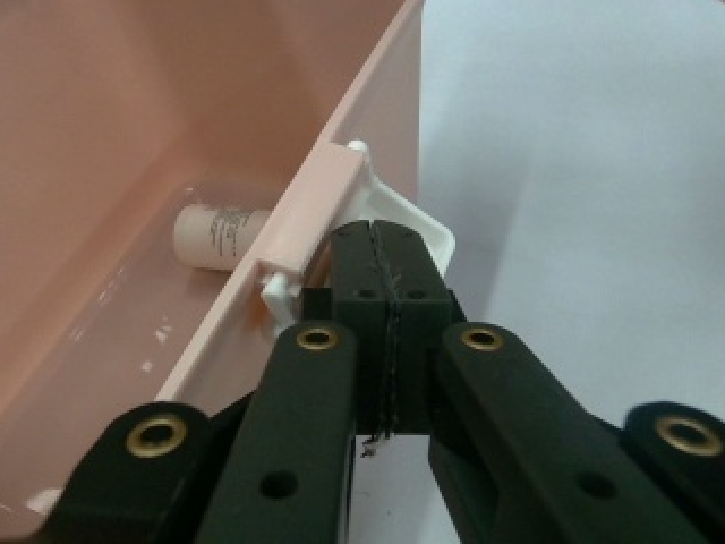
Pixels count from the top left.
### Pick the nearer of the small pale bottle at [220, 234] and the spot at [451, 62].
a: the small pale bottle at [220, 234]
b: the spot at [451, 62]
a: the small pale bottle at [220, 234]

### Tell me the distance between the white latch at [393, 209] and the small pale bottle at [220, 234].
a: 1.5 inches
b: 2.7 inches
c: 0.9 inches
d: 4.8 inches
d: 4.8 inches

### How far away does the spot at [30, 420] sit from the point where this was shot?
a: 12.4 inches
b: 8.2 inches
b: 8.2 inches

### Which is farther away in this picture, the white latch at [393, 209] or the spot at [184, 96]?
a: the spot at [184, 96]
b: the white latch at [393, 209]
a: the spot at [184, 96]

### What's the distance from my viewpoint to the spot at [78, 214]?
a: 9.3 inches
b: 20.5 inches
a: 9.3 inches

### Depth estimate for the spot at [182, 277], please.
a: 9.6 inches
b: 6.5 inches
a: 9.6 inches

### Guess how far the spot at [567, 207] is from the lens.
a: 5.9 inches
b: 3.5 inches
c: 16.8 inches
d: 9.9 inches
d: 9.9 inches

